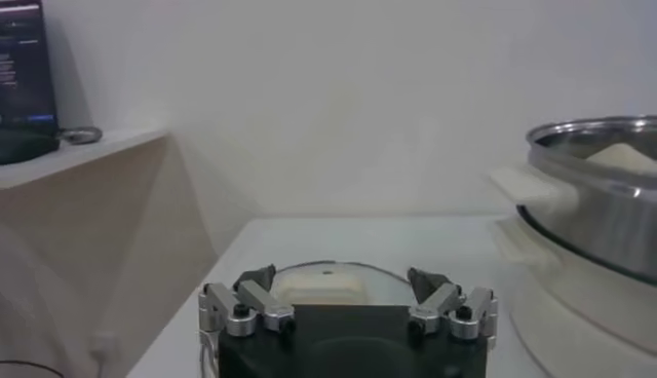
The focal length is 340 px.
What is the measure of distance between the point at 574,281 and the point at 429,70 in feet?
1.424

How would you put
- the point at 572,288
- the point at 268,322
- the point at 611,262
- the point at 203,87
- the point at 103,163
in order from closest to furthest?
the point at 268,322 < the point at 611,262 < the point at 572,288 < the point at 203,87 < the point at 103,163

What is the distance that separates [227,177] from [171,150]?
0.431 feet

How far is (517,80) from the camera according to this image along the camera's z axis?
0.584 m

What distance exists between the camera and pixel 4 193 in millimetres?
807

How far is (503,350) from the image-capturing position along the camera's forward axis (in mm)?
364

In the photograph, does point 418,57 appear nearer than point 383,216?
Yes

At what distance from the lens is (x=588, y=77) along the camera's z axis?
22.21 inches

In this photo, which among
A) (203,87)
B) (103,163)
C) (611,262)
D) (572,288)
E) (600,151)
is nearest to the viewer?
(611,262)

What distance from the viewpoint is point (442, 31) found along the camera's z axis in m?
0.575

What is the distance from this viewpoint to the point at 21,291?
0.917 m

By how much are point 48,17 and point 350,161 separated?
65.5 centimetres

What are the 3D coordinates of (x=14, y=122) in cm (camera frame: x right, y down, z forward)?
(-63.7, -13.7, 67.6)

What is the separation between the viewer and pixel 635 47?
21.18 inches

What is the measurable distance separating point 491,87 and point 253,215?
0.534 meters

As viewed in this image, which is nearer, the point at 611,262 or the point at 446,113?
the point at 611,262

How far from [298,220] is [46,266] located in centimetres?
70.9

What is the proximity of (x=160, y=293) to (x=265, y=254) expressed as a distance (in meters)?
0.442

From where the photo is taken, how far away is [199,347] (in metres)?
0.406

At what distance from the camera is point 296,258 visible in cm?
57.3

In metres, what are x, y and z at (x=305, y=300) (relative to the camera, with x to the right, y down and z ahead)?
(-0.028, 0.123, 0.378)

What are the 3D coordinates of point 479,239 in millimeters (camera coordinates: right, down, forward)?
(256, 84, 575)

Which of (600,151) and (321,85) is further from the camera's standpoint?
(321,85)
